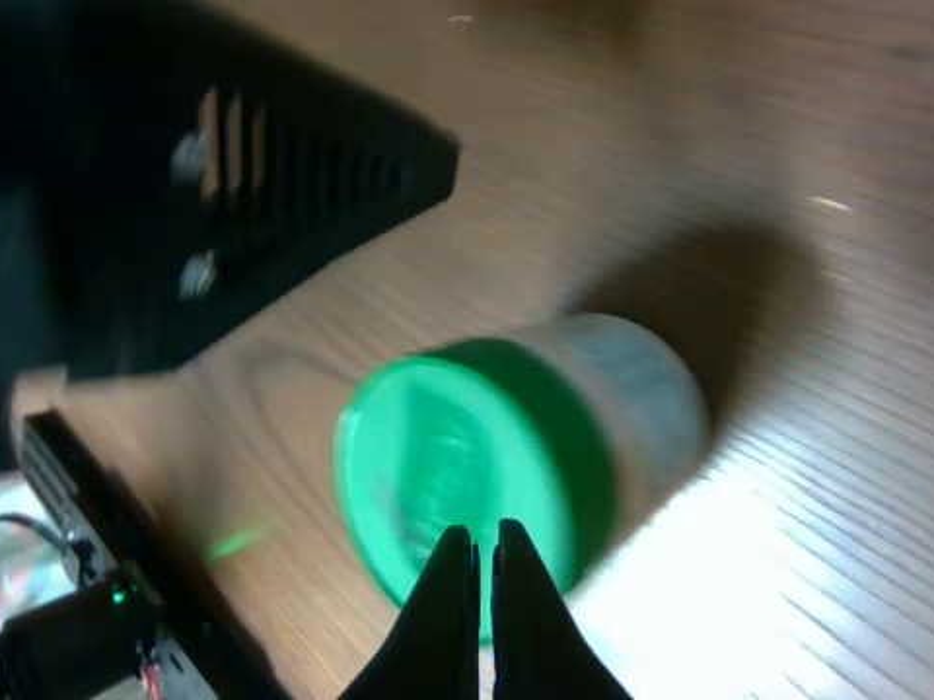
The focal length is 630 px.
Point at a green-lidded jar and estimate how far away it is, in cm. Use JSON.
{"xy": [493, 430], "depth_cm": 12.6}
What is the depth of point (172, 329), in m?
0.110
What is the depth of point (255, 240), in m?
0.120
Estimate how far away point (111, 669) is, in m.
0.361
